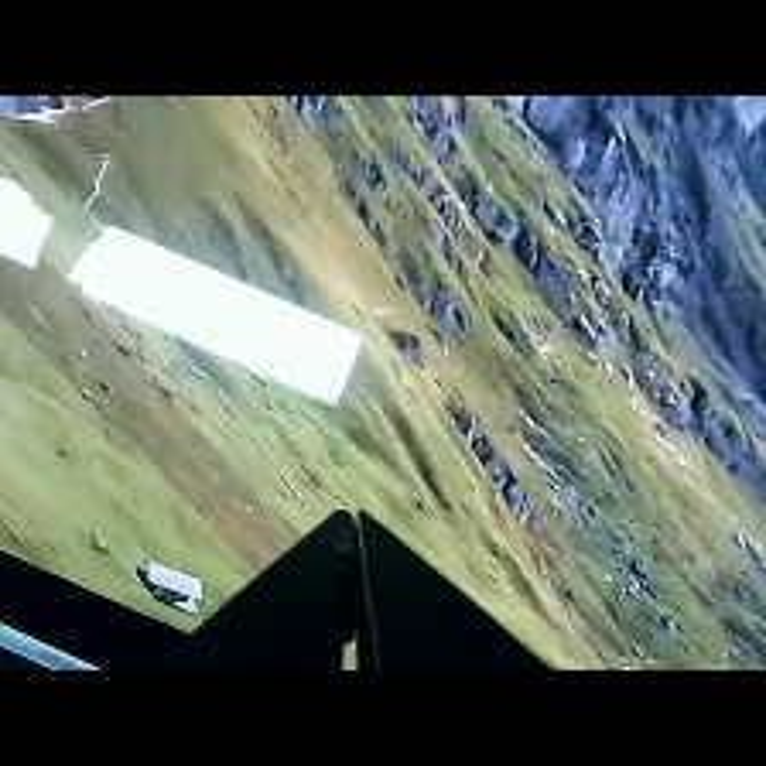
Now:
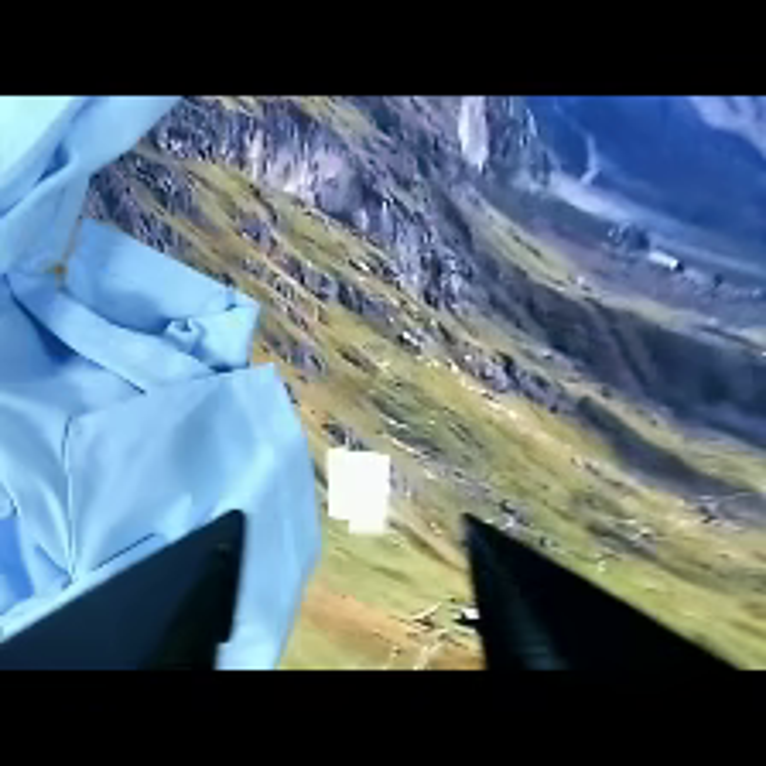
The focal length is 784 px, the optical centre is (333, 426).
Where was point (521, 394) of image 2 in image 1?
[700, 439]
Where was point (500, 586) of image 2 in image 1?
on the gripper
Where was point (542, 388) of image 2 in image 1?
[727, 438]
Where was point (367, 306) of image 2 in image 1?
[548, 268]
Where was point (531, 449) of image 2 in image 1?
[690, 508]
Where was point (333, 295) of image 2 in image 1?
[508, 241]
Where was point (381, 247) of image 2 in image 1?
[589, 198]
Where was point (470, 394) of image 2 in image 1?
[638, 420]
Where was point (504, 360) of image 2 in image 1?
[694, 390]
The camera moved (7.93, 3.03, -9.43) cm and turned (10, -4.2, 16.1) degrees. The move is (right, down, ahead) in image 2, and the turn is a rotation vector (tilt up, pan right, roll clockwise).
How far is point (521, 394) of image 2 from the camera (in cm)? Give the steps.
In image 1: (700, 439)
Lens distortion: small
With the camera's turn undone = (700, 439) rotated by (-10, 4.2, -16.1) degrees = (783, 463)
Parallax in x = 783 − 521 = 262 px
Pixels from centre = 783 − 333 = 450 px
Depth = (focal length × move right − pixels from centre × move ahead) ÷ parallax = (784 × 7.93 − 450 × (-9.43)) ÷ 262 = (6217.12 − (-4243.5)) ÷ 262 = 10460.62 ÷ 262 = 39.9 cm
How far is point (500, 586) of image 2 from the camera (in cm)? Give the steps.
In image 1: it moves with the camera, so can't triangulate
Depth by eye ≈ 13.4 cm
